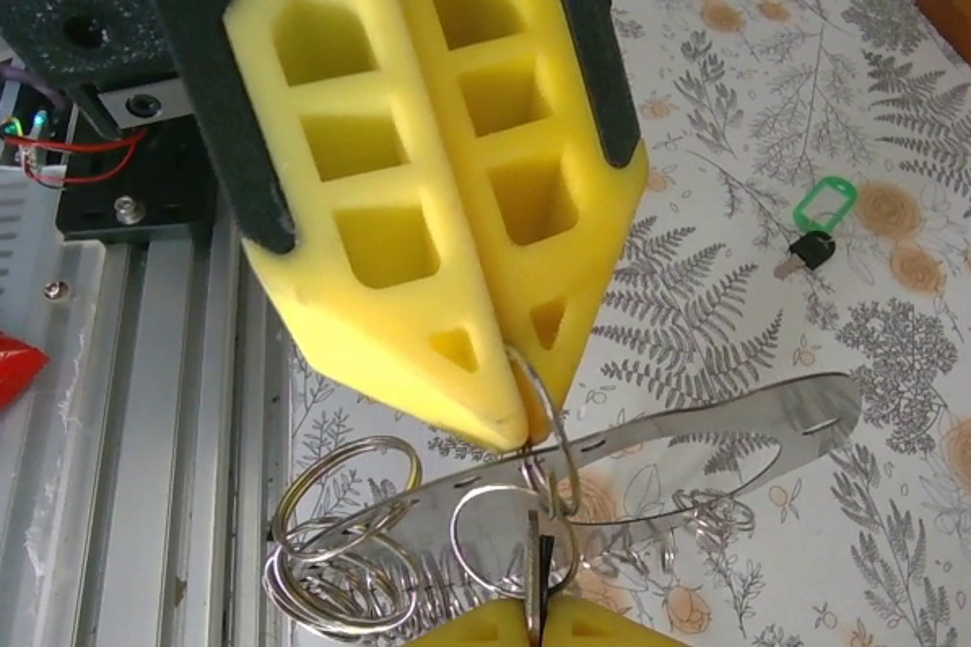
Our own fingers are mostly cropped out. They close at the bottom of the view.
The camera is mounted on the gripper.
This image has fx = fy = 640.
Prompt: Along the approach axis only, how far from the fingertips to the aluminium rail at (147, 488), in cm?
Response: 14.7 centimeters.

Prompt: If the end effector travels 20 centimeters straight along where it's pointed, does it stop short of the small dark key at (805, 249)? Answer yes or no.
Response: Yes.

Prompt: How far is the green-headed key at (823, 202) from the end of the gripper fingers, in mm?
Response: 331 millimeters.

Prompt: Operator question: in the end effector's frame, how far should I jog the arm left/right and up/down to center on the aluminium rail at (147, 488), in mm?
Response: Left: 154 millimeters, then down: 73 millimeters.

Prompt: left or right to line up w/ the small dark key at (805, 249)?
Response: Right.

